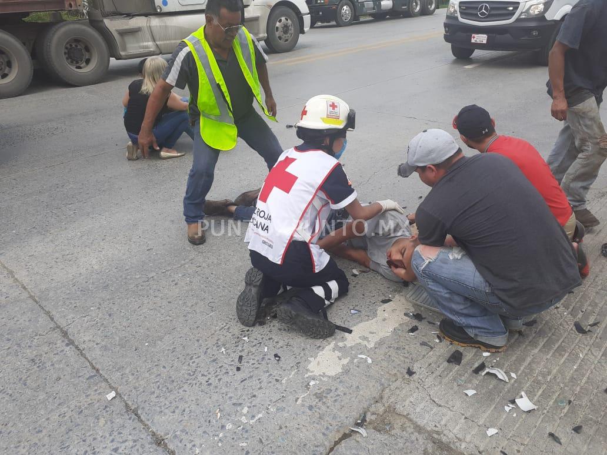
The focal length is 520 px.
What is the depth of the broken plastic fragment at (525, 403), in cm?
250.0
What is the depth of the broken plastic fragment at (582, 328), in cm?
301.2
